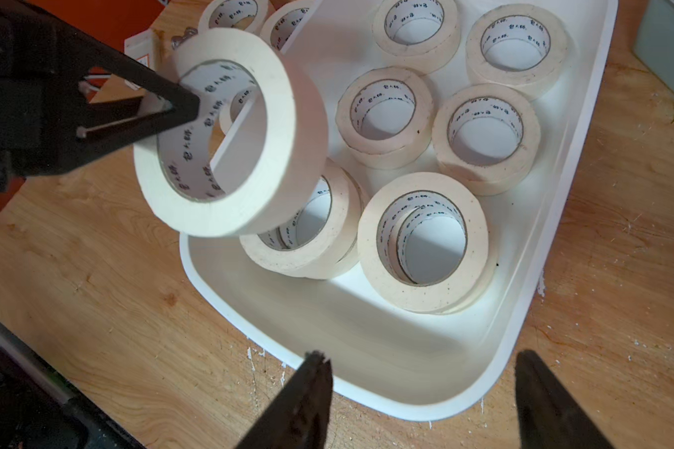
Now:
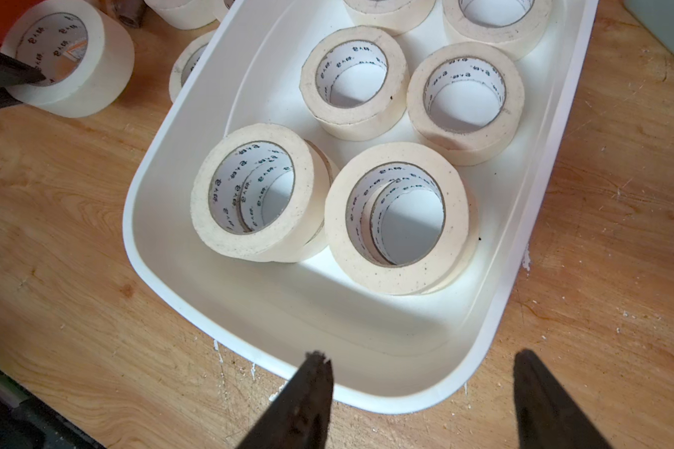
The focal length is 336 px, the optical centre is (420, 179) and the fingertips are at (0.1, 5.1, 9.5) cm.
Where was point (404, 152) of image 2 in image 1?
[430, 181]
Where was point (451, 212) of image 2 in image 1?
[473, 238]
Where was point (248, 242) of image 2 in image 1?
[288, 258]
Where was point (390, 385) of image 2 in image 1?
[408, 395]
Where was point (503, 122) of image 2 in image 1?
[520, 157]
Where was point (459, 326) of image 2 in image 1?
[477, 345]
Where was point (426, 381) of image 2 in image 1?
[443, 394]
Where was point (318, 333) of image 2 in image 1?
[344, 346]
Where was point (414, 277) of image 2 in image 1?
[438, 296]
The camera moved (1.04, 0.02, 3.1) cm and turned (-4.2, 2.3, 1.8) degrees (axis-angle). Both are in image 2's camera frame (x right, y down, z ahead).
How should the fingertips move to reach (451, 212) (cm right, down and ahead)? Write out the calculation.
Match in image 1: (473, 238)
Lens distortion: small
With the camera's turn undone = (473, 238) rotated by (4.2, -2.3, -1.8) degrees = (460, 211)
Parallax in x = 460 - 451 = 9 px, too small to triangulate
Estimated depth ≈ 26.2 cm
Right of the camera ≈ 2.5 cm
Down from the camera ≈ 2.4 cm
From the fingertips = (right, down, depth) - fingertips = (2.5, 2.4, 26.2) - (0.1, 5.1, 9.5) = (2.4, -2.7, 16.7) cm
Is that point where the fingertips would close? no
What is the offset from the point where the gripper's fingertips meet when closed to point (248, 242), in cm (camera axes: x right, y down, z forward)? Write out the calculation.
Match in image 1: (288, 258)
Lens distortion: small
With the camera's turn undone = (288, 258) rotated by (4.2, -2.3, -1.8) degrees = (276, 238)
Parallax in x = 276 - 248 = 28 px
Pixels from centre = 276 - 420 = -144 px
Depth = (focal length × move right - pixels from centre × move ahead) / parallax = (336 × 1.04 - (-144) × 3.1) / 28 = (349.44 - (-446.4)) / 28 = 795.84 / 28 = 28.4 cm
Right of the camera ≈ -14.5 cm
Down from the camera ≈ 5.1 cm
From the fingertips = (right, down, depth) - fingertips = (-14.5, 5.1, 28.4) - (0.1, 5.1, 9.5) = (-14.6, 0.0, 18.9) cm
Is that point where the fingertips would close? no
